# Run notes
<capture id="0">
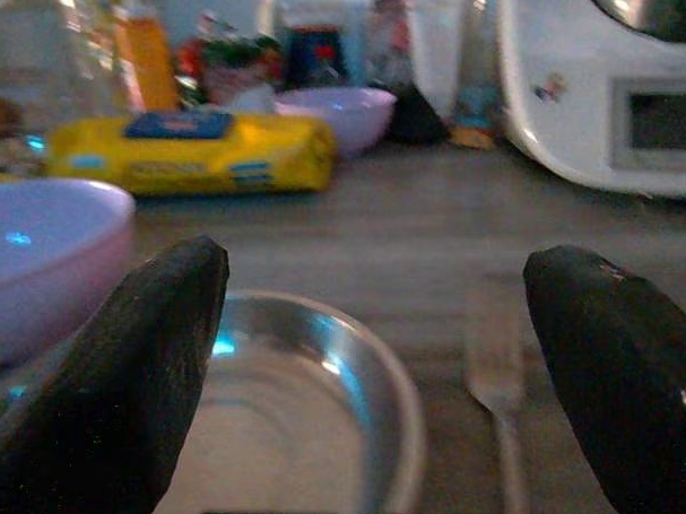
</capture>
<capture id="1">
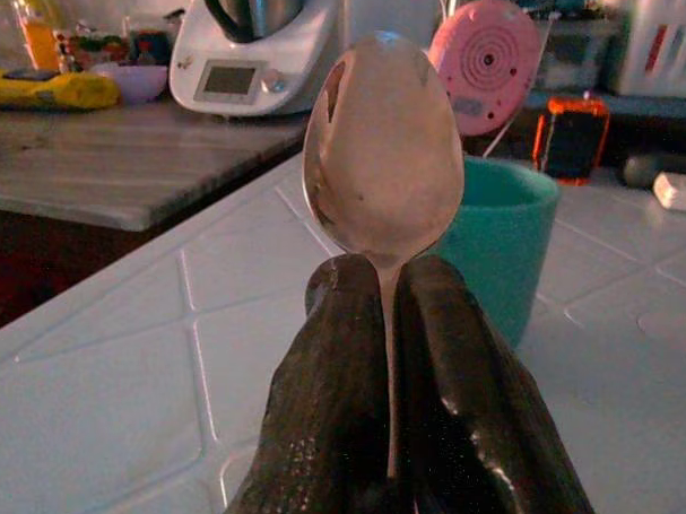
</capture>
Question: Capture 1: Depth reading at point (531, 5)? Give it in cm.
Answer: About 52.2 cm.

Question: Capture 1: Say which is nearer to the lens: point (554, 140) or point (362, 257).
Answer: Point (362, 257) is closest.

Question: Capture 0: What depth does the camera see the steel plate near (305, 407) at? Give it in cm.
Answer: 17.9 cm.

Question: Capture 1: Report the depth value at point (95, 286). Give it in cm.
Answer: 28.9 cm, roughly.

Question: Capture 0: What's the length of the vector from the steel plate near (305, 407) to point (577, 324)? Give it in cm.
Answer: 12.4 cm

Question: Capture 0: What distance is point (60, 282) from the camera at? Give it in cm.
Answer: 19.1 cm, roughly.

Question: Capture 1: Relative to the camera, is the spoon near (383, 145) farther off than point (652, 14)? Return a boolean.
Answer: false

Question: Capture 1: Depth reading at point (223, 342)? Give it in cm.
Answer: Looks like 23.8 cm.

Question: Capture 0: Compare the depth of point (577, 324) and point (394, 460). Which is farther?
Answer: Point (394, 460) is farther.

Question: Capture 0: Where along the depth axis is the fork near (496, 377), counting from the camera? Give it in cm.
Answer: The camera is 19.9 cm from the fork near (496, 377).

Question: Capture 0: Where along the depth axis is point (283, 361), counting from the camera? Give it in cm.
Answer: Roughly 19.6 cm.

